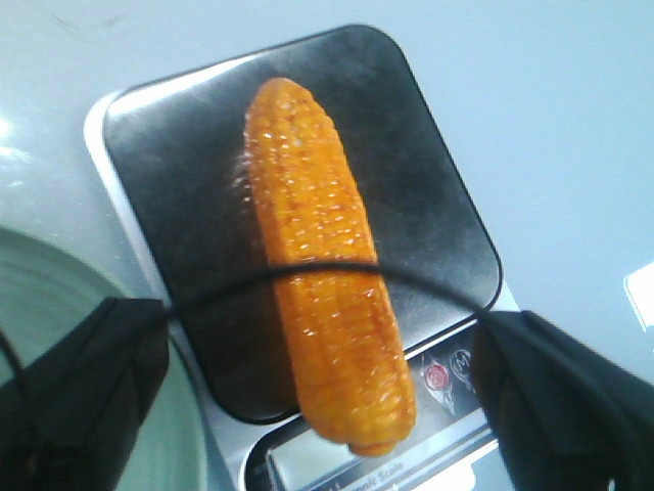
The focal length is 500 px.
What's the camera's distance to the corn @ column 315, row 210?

Approx. 16.9 centimeters

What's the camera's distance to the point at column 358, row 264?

Approx. 16.9 centimeters

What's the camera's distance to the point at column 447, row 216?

Approx. 22.3 centimeters

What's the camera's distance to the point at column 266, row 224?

Approx. 17.3 centimeters

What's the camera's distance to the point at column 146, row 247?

Approx. 19.5 centimeters

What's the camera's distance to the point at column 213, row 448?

Approx. 20.3 centimeters

